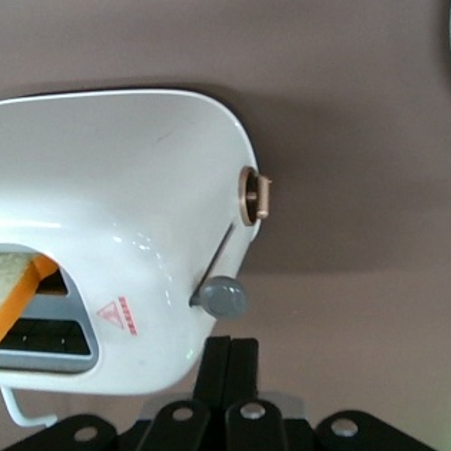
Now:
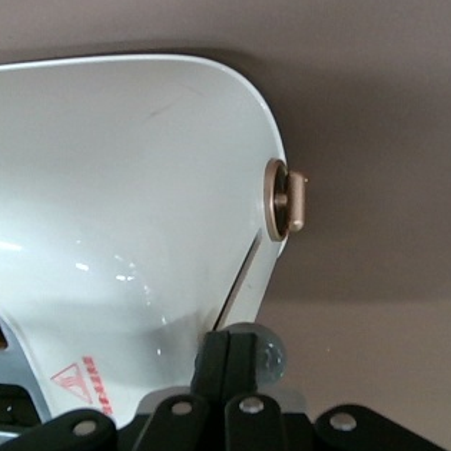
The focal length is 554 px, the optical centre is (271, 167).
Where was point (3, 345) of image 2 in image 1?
[65, 293]
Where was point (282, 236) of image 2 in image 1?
[253, 223]
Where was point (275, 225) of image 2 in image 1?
[247, 214]
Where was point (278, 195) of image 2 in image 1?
[249, 193]
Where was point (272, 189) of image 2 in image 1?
[245, 189]
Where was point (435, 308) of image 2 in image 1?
[374, 277]
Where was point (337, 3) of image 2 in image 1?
[291, 53]
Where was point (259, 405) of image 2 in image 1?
on the gripper
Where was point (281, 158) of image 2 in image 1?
[252, 165]
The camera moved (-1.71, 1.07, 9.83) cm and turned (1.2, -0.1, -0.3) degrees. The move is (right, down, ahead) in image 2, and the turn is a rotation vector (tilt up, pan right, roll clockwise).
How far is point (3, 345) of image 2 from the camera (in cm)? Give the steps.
In image 1: (65, 293)
Lens distortion: small
Without the rotation = (65, 293) rotated by (-1.2, 0.1, 0.3) degrees = (64, 304)
Parallax in x = 64 − 3 = 61 px
Pixels from centre = 64 − 271 = -207 px
Depth = (focal length × move right − pixels from centre × move ahead) / parallax = (554 × (-1.71) − (-207) × 9.83) / 61 = (-947.34 − (-2034.81)) / 61 = 1087.47 / 61 = 17.8 cm
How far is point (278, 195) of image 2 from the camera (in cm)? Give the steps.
In image 1: (249, 193)
Lens distortion: small
Without the rotation = (249, 193) rotated by (-1.2, 0.1, 0.3) degrees = (250, 205)
Parallax in x = 250 − 278 = -28 px
Pixels from centre = 250 − 271 = -21 px
Depth = (focal length × move right − pixels from centre × move ahead) / parallax = (554 × (-1.71) − (-21) × 9.83) / (-28) = (-947.34 − (-206.43)) / (-28) = -740.91 / (-28) = 26.5 cm
